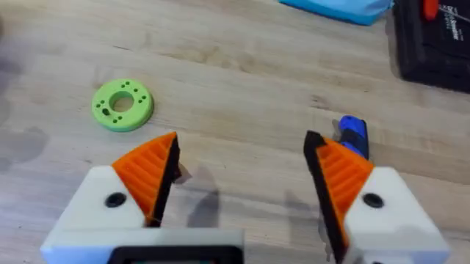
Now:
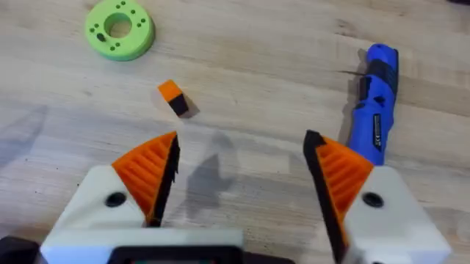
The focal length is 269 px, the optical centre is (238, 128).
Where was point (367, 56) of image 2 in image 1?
[340, 125]
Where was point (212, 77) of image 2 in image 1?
[203, 145]
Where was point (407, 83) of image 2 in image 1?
[377, 148]
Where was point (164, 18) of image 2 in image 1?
[162, 95]
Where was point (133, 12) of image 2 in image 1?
[135, 90]
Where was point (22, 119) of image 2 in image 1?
[22, 187]
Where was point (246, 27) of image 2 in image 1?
[234, 102]
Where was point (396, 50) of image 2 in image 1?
[363, 121]
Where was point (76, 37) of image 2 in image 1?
[82, 111]
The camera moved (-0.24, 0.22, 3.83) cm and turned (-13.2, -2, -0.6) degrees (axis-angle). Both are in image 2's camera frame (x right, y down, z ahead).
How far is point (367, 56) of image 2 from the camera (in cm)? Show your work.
Match in image 1: (340, 125)
Lens distortion: small
Corrected for the turn = (340, 125) rotated by (13.2, 2, 0.6) degrees = (354, 62)
Parallax in x = 354 - 367 = -13 px
Pixels from centre = 354 - 238 = 116 px
Depth = (focal length * move right - pixels from centre * move ahead) / parallax = (269 * (-0.24) - 116 * 3.83) / (-13) = (-64.56 - 444.28) / (-13) = -508.84 / (-13) = 39.1 cm
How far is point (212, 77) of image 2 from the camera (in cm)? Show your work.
Match in image 1: (203, 145)
Lens distortion: small
Corrected for the turn = (203, 145) rotated by (13.2, 2, 0.6) degrees = (212, 82)
Parallax in y = 82 - 77 = 5 px, too small to triangulate
Depth by eye ~ 38.7 cm
